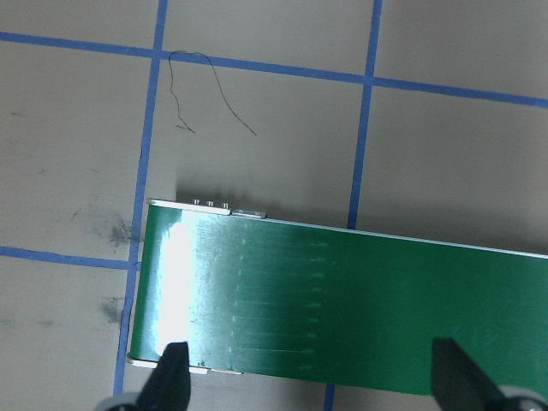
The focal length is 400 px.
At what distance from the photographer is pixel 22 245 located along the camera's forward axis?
0.449 m

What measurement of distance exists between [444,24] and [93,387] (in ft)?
1.901

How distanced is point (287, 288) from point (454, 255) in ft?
0.544

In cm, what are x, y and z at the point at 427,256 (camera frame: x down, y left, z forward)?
(5.2, -14.5, 38.5)

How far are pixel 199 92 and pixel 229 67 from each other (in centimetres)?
4.6

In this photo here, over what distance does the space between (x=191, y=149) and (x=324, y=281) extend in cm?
20.9

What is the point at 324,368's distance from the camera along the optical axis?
1.266 feet

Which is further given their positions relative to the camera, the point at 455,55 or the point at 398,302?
the point at 455,55

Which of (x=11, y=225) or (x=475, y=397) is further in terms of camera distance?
(x=11, y=225)

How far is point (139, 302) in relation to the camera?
0.384m

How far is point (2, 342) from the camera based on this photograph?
0.450 metres

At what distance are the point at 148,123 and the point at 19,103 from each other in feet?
0.487

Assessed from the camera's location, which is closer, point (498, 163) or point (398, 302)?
point (398, 302)

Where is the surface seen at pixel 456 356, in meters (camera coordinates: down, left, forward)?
(0.050, -0.058, 0.128)

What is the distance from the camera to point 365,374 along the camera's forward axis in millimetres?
386

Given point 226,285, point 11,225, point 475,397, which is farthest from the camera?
point 11,225

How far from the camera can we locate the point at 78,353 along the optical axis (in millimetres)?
452

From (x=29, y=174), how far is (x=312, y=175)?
32.1 cm

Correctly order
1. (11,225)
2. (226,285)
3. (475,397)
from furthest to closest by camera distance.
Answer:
(11,225) > (226,285) > (475,397)

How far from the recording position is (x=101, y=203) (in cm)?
45.0

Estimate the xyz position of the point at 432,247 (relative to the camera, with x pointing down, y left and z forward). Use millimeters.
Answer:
(43, -150, 385)

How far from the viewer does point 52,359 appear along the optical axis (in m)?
0.451

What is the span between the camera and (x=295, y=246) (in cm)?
38.4
